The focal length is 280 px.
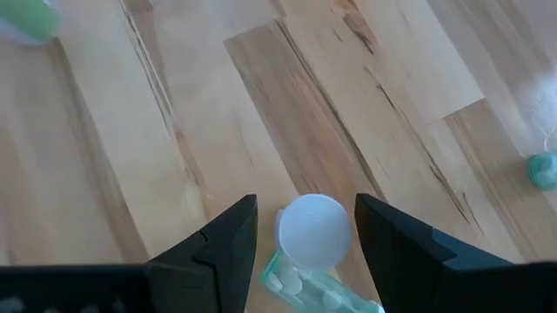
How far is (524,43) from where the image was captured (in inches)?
7.11

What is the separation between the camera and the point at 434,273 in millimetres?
60

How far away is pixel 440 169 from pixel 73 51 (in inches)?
9.02

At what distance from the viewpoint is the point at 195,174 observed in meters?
0.160

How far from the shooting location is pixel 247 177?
0.161 m

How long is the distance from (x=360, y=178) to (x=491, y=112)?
9.4 centimetres

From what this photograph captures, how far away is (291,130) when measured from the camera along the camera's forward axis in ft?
0.545

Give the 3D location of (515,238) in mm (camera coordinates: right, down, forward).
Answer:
(138, 48, 165)

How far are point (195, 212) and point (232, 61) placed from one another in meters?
0.091

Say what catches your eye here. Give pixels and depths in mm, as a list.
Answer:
- white cap (314,234): 103 mm

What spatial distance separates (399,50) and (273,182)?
0.113 m

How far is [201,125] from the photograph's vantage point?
164 mm

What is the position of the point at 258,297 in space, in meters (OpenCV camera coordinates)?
(-0.013, 0.077, 0.154)

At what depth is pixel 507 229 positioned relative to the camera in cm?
16.6

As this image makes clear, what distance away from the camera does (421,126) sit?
0.560 ft
